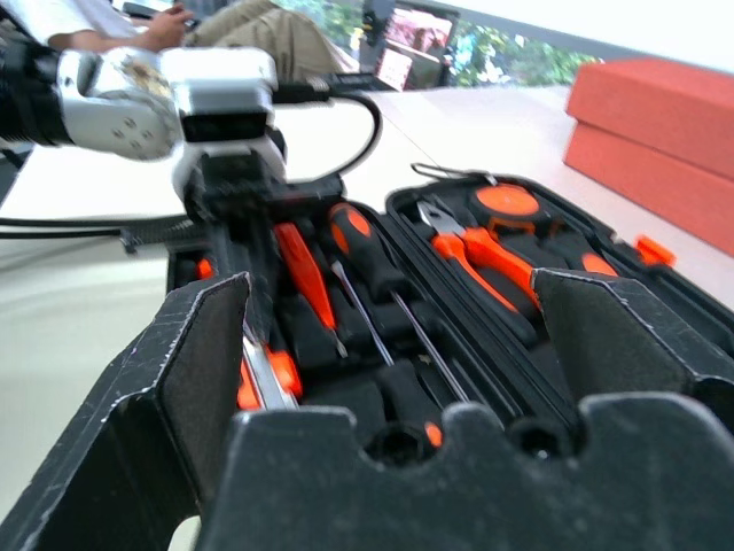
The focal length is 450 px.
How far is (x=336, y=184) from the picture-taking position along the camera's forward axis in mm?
290

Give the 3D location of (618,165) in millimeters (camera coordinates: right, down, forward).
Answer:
(253, -106, 442)

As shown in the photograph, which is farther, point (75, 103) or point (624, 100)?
point (624, 100)

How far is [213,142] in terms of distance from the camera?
0.219m

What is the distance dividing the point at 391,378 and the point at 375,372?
0.011m

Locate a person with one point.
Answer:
(173,22)

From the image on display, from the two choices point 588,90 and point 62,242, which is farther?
point 588,90

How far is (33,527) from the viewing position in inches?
1.88

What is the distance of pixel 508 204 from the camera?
13.33 inches

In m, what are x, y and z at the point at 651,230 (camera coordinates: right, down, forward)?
(0.273, -0.041, 0.422)

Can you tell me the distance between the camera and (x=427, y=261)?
0.939 ft

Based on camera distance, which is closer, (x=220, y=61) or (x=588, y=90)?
(x=220, y=61)

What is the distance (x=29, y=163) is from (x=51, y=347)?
0.902ft

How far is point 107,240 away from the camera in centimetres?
32.9

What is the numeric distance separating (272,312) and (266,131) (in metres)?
0.090

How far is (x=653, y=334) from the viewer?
6.4 centimetres

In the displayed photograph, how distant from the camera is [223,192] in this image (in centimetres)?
22.3

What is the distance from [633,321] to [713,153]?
1.309ft
